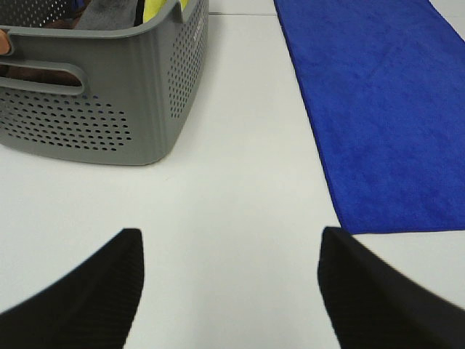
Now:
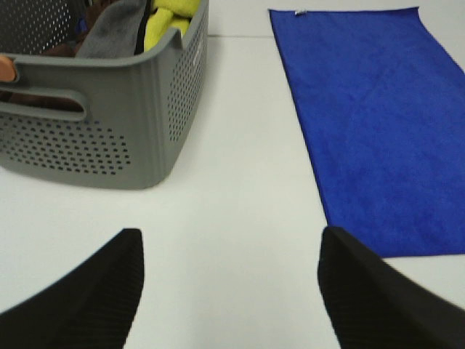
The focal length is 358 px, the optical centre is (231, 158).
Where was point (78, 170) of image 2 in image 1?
[77, 146]
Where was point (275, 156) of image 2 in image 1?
[278, 135]
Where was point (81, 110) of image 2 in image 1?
[79, 85]
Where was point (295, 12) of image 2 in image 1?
out of view
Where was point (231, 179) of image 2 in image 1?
[233, 158]
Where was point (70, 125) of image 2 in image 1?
[68, 100]
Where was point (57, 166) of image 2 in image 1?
[56, 142]
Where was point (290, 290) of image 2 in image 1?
[293, 266]
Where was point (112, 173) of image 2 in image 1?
[113, 149]
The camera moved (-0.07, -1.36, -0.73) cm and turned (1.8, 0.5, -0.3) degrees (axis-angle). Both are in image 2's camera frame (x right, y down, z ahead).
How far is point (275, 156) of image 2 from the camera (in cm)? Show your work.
Same point in image 1: (278, 135)
Lens distortion: small
Without the rotation = (278, 135) rotated by (-1.8, -0.5, 0.3) degrees = (275, 147)
Parallax in y = 147 − 156 = -9 px, too small to triangulate
Estimated depth ≈ 50.2 cm
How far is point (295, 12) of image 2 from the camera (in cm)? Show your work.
Same point in image 1: out of view, so can't triangulate
Estimated depth ≈ 75.6 cm
